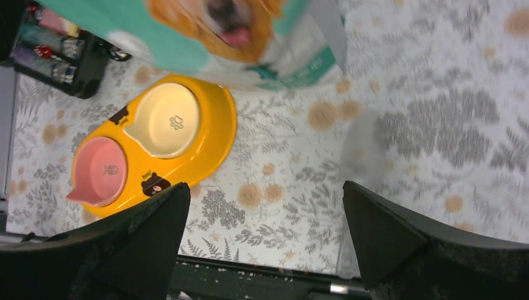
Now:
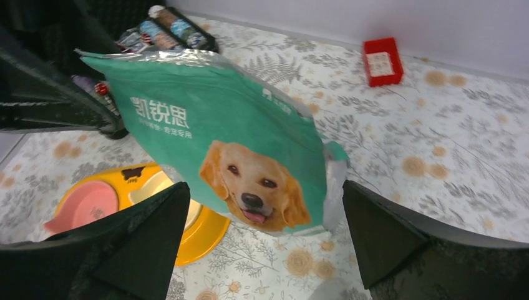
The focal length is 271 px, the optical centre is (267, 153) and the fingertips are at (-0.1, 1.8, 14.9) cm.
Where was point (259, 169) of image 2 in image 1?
out of view
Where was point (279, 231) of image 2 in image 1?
[272, 42]
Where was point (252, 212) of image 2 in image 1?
[231, 31]
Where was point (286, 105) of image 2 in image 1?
out of view
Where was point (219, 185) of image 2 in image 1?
[178, 15]
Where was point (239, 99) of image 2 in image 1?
out of view
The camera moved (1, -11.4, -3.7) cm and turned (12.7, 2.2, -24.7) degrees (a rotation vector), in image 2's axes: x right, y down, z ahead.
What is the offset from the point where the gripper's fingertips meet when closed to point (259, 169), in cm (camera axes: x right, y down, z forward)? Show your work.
Same point in image 1: out of view, so can't triangulate
Depth by eye: about 22.2 cm
Right of the camera = (x - centre x) * depth / focal length = (259 - 267) * 22.2 / 271 = -0.7 cm
Down from the camera = (y - centre y) * depth / focal length = (169 - 153) * 22.2 / 271 = 1.3 cm
Offset = (right, down, depth) - fingertips = (-0.7, 1.3, 22.2) - (-0.1, 1.8, 14.9) = (-0.6, -0.5, 7.3) cm
Would closing now pinch that exact spot? no
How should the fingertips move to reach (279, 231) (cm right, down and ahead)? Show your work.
Same point in image 1: (272, 42)
Lens distortion: small
With the camera's turn undone = (272, 42) rotated by (-12.7, -2.2, 24.7) degrees = (293, 115)
Disparity in y = 115 - 231 = -116 px
Pixels from centre = 115 - 153 = -38 px
Depth = (focal length * move down - pixels from centre * move ahead) / disparity = (271 * (-11.4) - (-38) * (-3.7)) / (-116) = (-3089.4 - 140.6) / (-116) = -3230 / (-116) = 27.8 cm
Right of the camera = (x - centre x) * depth / focal length = (279 - 267) * 27.8 / 271 = 1.2 cm
Down from the camera = (y - centre y) * depth / focal length = (231 - 153) * 27.8 / 271 = 8.0 cm
Offset = (right, down, depth) - fingertips = (1.2, 8.0, 27.8) - (-0.1, 1.8, 14.9) = (1.3, 6.2, 12.9) cm
Would closing now pinch that exact spot? no
